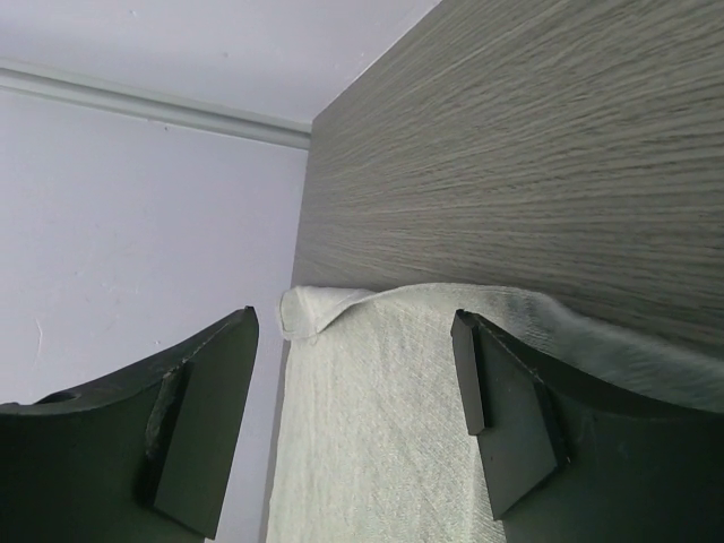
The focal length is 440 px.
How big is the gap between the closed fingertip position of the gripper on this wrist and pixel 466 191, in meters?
0.076

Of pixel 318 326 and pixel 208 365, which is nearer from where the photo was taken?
pixel 208 365

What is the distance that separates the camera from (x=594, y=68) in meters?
0.125

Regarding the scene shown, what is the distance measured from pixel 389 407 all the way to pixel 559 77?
0.170 metres

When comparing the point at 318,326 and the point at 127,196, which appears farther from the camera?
the point at 127,196

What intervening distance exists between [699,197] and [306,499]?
0.369m

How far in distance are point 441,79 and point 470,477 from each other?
17.9cm

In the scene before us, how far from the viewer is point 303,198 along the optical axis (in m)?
0.535

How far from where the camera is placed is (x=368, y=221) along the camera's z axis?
0.299 metres

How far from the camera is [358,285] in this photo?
30.5cm

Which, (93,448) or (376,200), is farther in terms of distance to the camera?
(376,200)

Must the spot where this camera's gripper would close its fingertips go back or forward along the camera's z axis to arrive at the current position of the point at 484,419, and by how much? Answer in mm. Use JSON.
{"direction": "back", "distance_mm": 28}

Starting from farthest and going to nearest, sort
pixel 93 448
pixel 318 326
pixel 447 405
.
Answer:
pixel 318 326 > pixel 447 405 > pixel 93 448

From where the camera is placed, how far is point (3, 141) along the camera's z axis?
1.669 ft

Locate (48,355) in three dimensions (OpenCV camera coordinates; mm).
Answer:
(-400, 107, 555)

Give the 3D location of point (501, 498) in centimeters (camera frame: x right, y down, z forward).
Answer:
(3.3, 5.5, 10.6)

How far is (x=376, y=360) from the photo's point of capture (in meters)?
0.257

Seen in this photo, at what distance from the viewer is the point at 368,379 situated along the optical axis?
0.266 meters

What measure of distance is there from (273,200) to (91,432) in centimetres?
56.4

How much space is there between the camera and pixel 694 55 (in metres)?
0.098

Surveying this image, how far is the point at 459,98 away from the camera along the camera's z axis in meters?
0.198

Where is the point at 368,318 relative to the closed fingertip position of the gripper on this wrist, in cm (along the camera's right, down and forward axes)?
(0.6, 1.2, 12.8)

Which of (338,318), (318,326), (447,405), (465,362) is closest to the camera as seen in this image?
(465,362)

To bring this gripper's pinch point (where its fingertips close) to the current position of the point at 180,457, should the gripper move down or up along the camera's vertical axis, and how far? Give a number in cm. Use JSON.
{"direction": "down", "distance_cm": 2.1}

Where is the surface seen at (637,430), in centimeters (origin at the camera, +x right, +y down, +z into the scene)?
(3.3, 1.9, 5.3)

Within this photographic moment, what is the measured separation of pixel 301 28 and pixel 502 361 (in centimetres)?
27.3

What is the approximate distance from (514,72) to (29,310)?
61.5 cm
